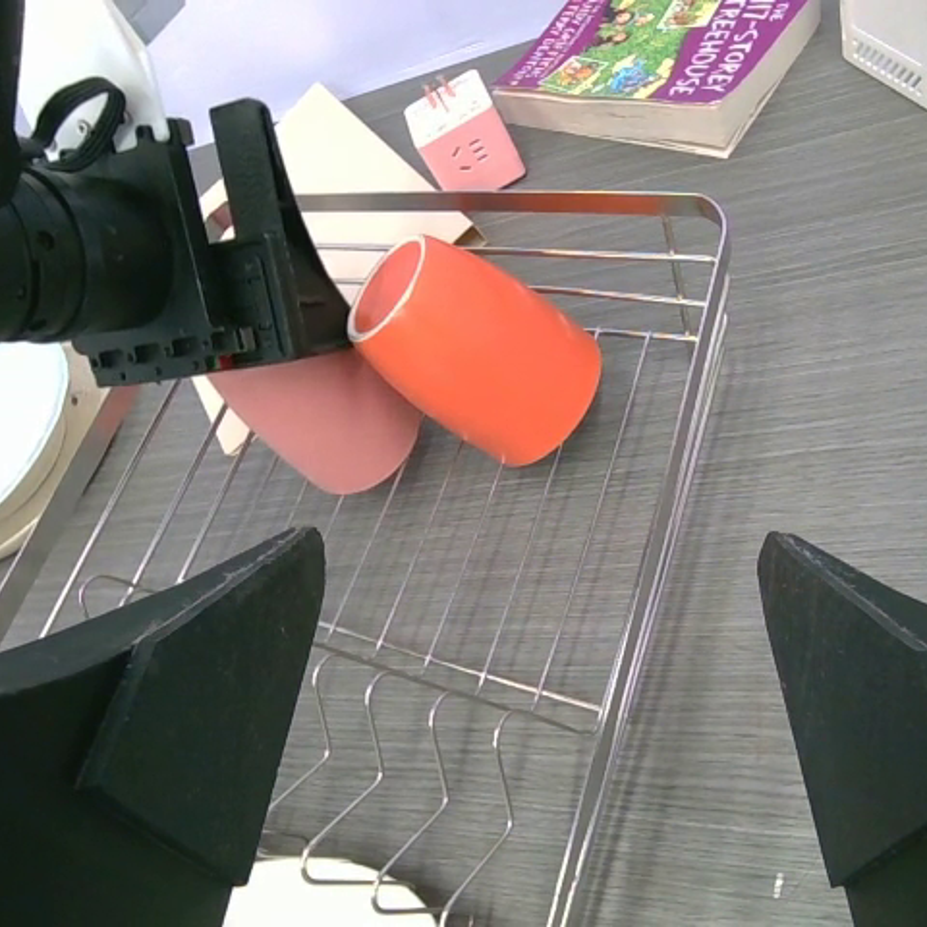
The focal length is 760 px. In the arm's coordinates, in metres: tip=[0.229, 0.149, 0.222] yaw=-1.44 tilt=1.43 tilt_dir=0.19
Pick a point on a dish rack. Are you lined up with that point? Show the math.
Dish rack: at (491, 617)
Where the gripper would land if it went straight down: (743, 746)
Gap right in the image ~ -0.119 m
Gap up in the image ~ 0.071 m
Image right, in the arm's axes = (cos(yaw), sin(yaw)) = (cos(-1.44), sin(-1.44)) = (0.130, -0.991)
Image up, in the arm's axes = (-sin(yaw), cos(yaw)) = (0.991, 0.130)
Move = gap right * image right + gap up * image up = -0.119 * (0.130, -0.991) + 0.071 * (0.991, 0.130) = (0.055, 0.127) m
Goal = tip + move = (0.229, 0.149) + (0.055, 0.127) = (0.284, 0.276) m
Distance to move = sqrt(0.055**2 + 0.127**2) = 0.138 m
Lined up (within 0.02 m)? 0.138 >= 0.02, so no
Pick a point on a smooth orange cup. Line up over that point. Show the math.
Smooth orange cup: at (468, 342)
Where the gripper would land if it went straight down: (743, 746)
Gap right in the image ~ -0.077 m
Gap up in the image ~ 0.152 m
Image right, in the arm's axes = (cos(yaw), sin(yaw)) = (cos(-1.44), sin(-1.44)) = (0.130, -0.991)
Image up, in the arm's axes = (-sin(yaw), cos(yaw)) = (0.991, 0.130)
Move = gap right * image right + gap up * image up = -0.077 * (0.130, -0.991) + 0.152 * (0.991, 0.130) = (0.141, 0.096) m
Goal = tip + move = (0.229, 0.149) + (0.141, 0.096) = (0.370, 0.245) m
Distance to move = sqrt(0.141**2 + 0.096**2) = 0.171 m
Already lined up (within 0.02 m)? 0.171 >= 0.02, so no
